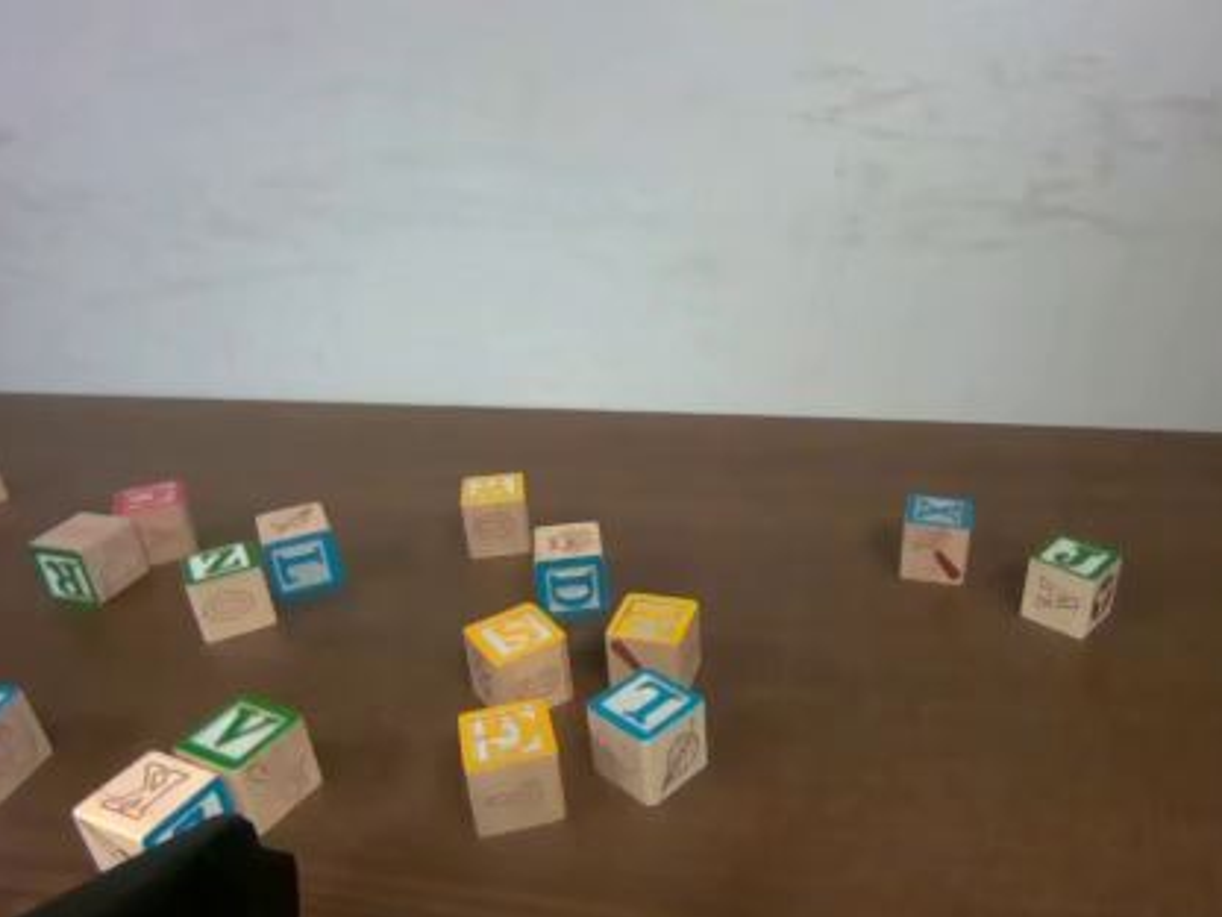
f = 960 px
As seen in the photo, which lies farther from the camera: the cube @ (509, 739) or the blue block @ (301, 559)?
=> When the cube @ (509, 739) and the blue block @ (301, 559) are compared by camera distance, the farther is the blue block.
How wide is the cube @ (509, 739), for grasping purposes? Measure in millimeters.
=> Measured across, the cube @ (509, 739) comes to 30 millimetres.
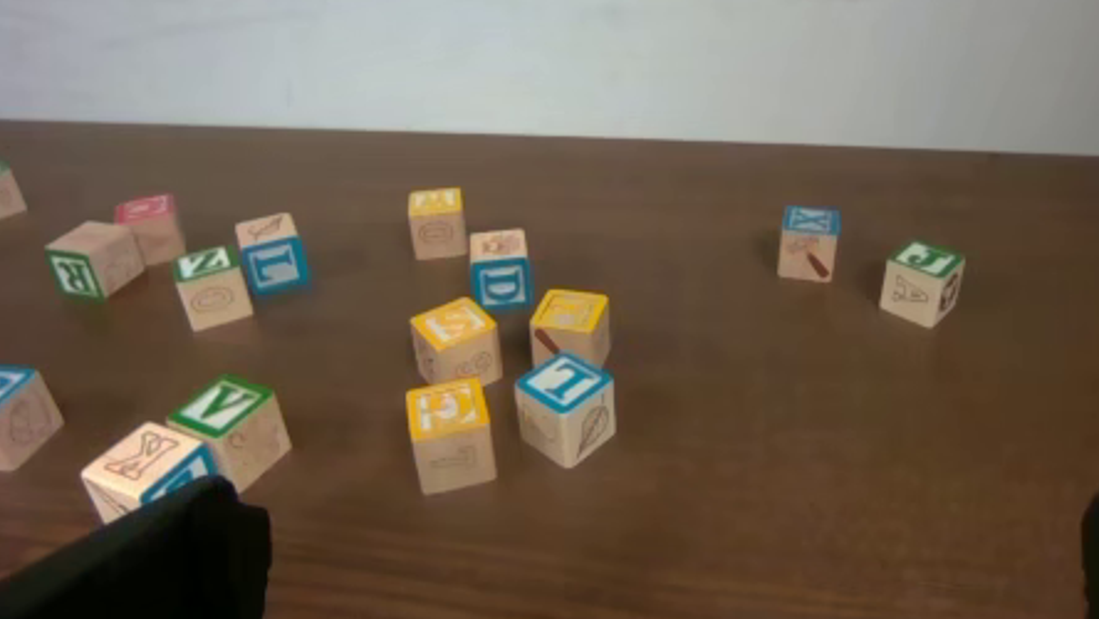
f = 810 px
As seen in the photo, which lies farther from the camera: the blue block @ (503, 276) or the cube @ (449, 412)?
=> When the blue block @ (503, 276) and the cube @ (449, 412) are compared by camera distance, the farther is the blue block.
